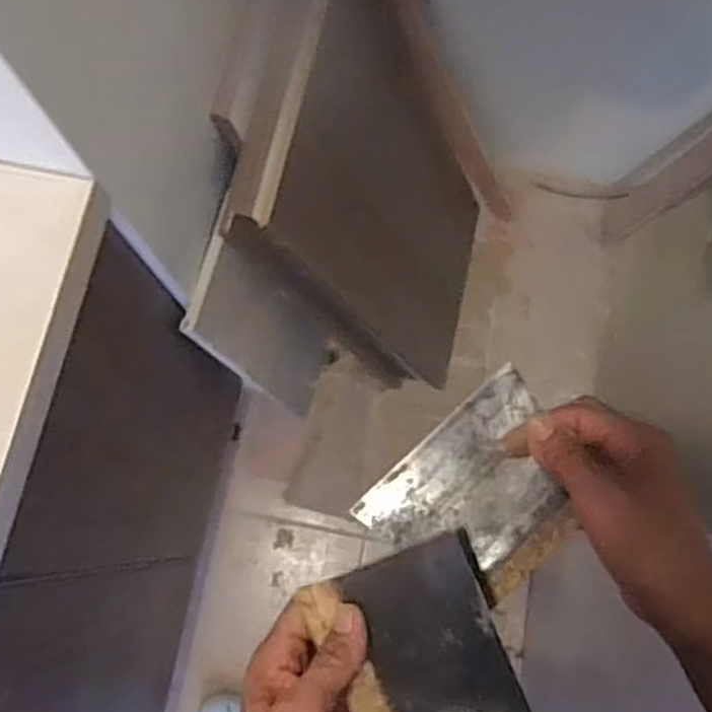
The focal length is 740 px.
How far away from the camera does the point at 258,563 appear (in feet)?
4.66

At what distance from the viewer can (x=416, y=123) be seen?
4.657 ft

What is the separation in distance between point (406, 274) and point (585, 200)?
0.41m

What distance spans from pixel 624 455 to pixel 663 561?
0.188 ft

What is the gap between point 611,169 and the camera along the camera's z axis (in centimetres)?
148.5

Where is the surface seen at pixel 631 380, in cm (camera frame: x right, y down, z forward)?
(56.9, 5.1, 153.1)

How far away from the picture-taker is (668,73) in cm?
134.2

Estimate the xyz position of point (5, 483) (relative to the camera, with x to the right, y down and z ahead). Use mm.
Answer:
(-251, 91, 537)

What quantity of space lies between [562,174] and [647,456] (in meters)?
1.25

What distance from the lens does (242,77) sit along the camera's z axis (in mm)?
871

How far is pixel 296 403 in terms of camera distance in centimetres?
131.7

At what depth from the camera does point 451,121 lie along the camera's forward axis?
1467mm

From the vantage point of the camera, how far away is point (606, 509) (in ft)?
1.33

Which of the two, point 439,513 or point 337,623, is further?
point 439,513

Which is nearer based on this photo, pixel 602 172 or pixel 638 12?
pixel 638 12

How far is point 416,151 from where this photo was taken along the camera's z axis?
1.44 metres

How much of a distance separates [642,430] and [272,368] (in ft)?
2.84

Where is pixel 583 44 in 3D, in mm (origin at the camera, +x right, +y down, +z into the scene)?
(442, -605, 1418)

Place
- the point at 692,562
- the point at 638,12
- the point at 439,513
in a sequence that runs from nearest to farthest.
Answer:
the point at 692,562 → the point at 439,513 → the point at 638,12

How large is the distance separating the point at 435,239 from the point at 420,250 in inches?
1.46

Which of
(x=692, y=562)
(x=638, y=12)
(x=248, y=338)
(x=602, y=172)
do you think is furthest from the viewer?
(x=602, y=172)

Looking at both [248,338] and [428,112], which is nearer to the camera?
[248,338]

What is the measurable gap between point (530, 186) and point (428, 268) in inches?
11.82
